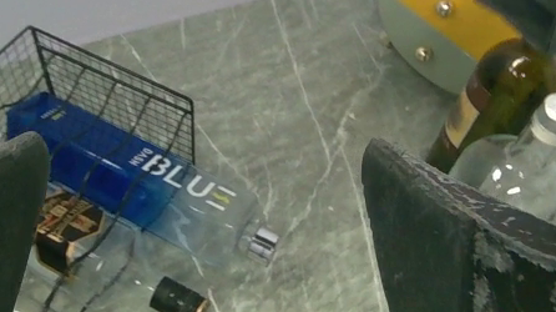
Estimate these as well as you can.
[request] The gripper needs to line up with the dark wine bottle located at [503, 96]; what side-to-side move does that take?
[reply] From here, 26.1 centimetres to the right.
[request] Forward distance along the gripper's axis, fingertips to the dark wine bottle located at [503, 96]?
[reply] It's 22.4 centimetres.
